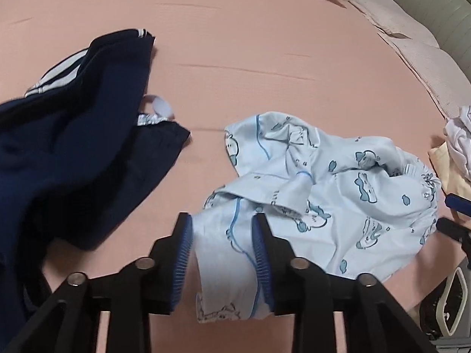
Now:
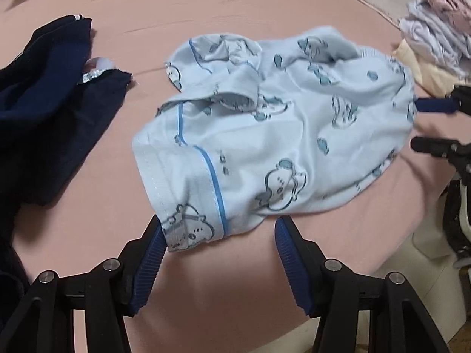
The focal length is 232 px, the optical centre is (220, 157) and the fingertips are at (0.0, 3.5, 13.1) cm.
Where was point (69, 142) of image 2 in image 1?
[116, 193]
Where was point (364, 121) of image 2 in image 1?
[383, 244]
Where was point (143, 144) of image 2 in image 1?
[199, 235]
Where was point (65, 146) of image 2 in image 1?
[111, 197]
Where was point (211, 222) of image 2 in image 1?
[241, 315]
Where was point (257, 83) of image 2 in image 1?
[309, 191]
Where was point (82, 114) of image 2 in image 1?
[133, 164]
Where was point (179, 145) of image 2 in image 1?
[231, 245]
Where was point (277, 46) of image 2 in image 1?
[336, 148]
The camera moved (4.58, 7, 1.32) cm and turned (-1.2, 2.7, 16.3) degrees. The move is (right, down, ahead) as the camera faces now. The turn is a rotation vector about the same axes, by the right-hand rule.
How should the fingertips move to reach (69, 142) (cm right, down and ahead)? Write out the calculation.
Same point in image 1: (116, 193)
Lens distortion: too large to triangulate
Depth: about 18.1 cm
Right of the camera: about -13.9 cm
Down from the camera: about -1.4 cm
Offset = (right, down, depth) - fingertips = (-13.9, -1.4, 18.1) - (0.0, 3.5, 13.1) = (-13.9, -4.9, 5.0) cm
Would the fingertips close on that exact spot? no
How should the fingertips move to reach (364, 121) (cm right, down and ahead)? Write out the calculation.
Same point in image 1: (383, 244)
Lens distortion: too large to triangulate
Depth: about 18.6 cm
Right of the camera: about 13.5 cm
Down from the camera: about -3.4 cm
Offset = (right, down, depth) - fingertips = (13.5, -3.4, 18.6) - (0.0, 3.5, 13.1) = (13.5, -6.9, 5.5) cm
Would the fingertips close on that exact spot? no
